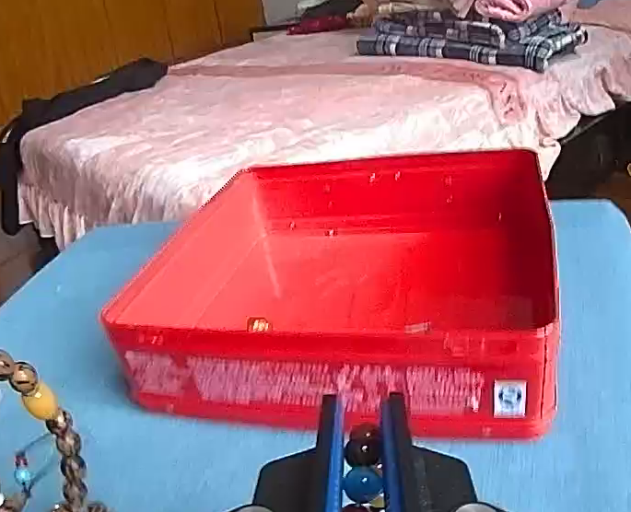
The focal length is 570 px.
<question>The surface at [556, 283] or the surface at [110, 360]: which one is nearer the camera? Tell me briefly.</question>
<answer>The surface at [556, 283] is nearer the lens.</answer>
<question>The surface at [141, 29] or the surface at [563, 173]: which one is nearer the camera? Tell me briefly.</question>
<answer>The surface at [563, 173] is nearer the lens.</answer>
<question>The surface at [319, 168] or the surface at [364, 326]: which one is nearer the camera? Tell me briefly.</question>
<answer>The surface at [364, 326] is nearer the lens.</answer>
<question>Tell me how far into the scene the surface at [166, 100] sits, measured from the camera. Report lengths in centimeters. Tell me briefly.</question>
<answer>I'd estimate 149.2 cm.</answer>
